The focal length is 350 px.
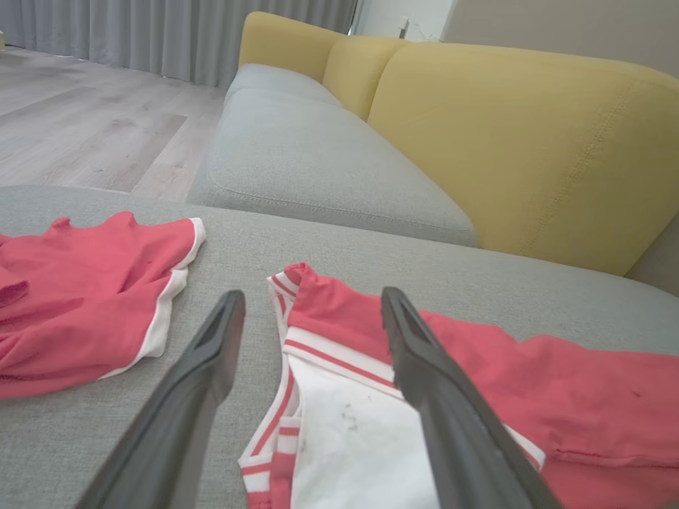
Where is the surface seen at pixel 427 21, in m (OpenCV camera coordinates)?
(0.455, -1.211, 1.857)

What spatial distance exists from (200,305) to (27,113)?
78.05 inches

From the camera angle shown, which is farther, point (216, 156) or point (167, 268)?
point (216, 156)

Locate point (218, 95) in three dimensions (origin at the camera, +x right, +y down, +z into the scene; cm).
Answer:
(-104.7, -137.4, 295.0)

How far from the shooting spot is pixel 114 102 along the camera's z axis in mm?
2005

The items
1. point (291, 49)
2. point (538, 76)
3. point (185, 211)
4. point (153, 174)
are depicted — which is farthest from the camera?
point (291, 49)

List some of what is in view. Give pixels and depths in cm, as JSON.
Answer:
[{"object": "wooden floor", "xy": [35, 120], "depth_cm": 144.8}, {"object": "yellow backrest", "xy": [530, 141], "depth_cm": 69.5}]

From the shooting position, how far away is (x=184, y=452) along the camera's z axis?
0.06 metres

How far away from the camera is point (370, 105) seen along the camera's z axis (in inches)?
63.82

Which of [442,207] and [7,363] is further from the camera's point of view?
[442,207]

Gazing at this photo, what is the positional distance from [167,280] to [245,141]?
22.09 inches

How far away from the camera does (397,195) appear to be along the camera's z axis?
681mm

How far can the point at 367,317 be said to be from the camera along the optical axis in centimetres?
22.0

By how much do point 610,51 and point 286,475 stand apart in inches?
46.80

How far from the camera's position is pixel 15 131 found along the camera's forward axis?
1.29 m

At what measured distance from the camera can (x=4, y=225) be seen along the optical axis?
0.27 m

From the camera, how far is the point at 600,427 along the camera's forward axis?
0.21 metres

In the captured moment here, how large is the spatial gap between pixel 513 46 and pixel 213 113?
6.171 ft
